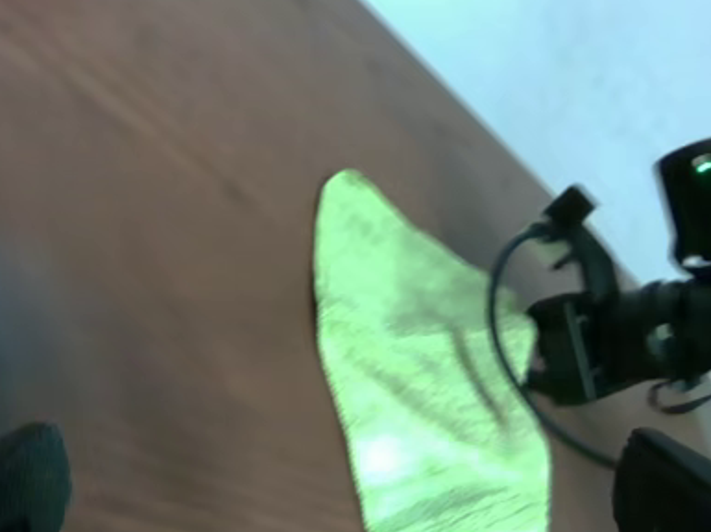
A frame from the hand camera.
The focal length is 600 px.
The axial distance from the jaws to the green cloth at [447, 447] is 200 millimeters.
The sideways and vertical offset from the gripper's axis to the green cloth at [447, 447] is 69 millimeters right and 198 millimeters down.
